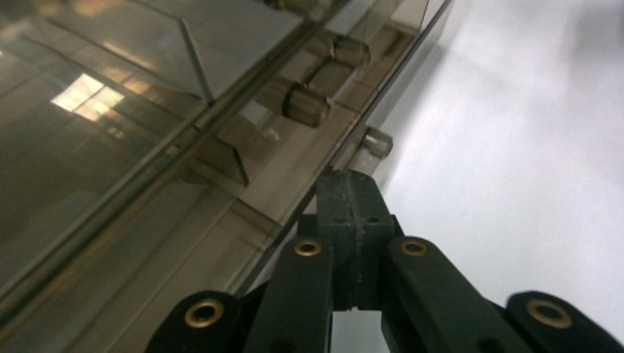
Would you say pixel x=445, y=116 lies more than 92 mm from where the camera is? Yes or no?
yes

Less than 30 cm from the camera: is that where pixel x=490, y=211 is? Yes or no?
yes

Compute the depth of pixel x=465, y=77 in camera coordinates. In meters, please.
0.174 m

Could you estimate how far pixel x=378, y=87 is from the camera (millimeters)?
164 mm

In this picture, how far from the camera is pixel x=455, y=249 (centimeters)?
12.5 cm

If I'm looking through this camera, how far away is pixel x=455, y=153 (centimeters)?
14.8 cm

